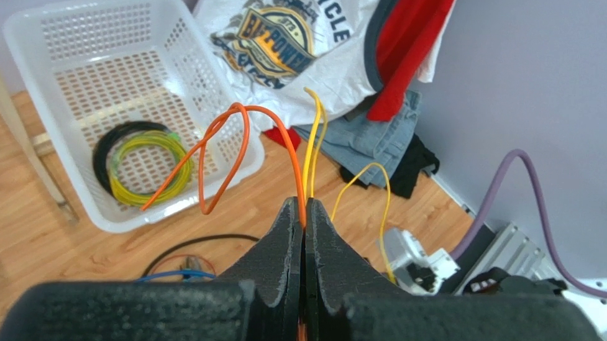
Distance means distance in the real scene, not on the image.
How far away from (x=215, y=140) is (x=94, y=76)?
0.739ft

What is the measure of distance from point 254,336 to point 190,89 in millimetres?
725

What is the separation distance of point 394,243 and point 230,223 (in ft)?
1.22

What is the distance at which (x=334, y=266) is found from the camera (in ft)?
0.28

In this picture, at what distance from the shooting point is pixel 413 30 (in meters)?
0.62

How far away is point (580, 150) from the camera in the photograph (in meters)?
0.65

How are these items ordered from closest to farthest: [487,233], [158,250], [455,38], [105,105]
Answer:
[158,250] → [105,105] → [455,38] → [487,233]

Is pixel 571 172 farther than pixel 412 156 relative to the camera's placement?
No

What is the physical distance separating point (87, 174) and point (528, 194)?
2.529 feet

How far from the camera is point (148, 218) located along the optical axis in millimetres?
536

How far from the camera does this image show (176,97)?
0.72 meters

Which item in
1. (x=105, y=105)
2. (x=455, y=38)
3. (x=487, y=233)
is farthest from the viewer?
(x=487, y=233)

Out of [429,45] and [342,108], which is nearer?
[429,45]

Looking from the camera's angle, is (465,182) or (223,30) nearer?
(223,30)

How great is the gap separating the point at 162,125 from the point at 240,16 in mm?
240

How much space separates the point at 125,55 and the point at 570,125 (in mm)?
759

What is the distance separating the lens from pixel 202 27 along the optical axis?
2.401 ft

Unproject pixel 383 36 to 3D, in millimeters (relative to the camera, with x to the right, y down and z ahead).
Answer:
(128, -216, 639)

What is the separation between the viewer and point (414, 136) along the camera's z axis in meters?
0.85

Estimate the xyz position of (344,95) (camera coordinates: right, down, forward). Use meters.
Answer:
(0.073, -0.132, 0.709)

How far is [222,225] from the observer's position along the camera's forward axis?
2.166 feet

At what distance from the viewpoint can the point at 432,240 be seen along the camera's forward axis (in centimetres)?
76.0

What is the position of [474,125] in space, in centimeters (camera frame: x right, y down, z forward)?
(32.8, -8.6, 76.4)
